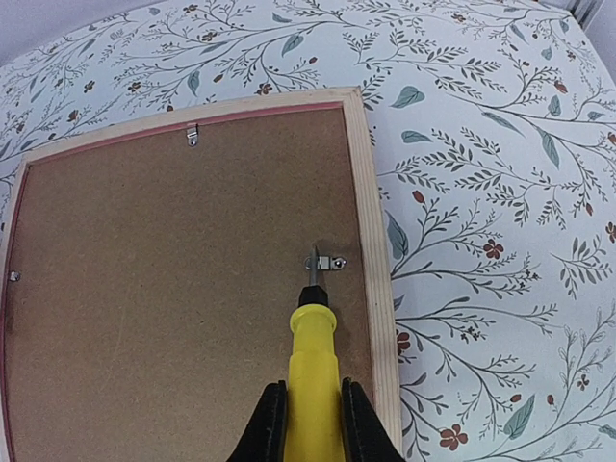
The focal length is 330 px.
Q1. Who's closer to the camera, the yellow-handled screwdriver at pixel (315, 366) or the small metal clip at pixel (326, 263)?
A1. yellow-handled screwdriver

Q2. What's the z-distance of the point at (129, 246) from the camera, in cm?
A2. 20.5

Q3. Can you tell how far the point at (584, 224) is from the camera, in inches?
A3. 7.7

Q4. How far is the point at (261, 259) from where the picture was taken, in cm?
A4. 19.6

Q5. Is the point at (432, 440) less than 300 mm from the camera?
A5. yes

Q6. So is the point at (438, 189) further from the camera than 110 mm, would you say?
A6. yes

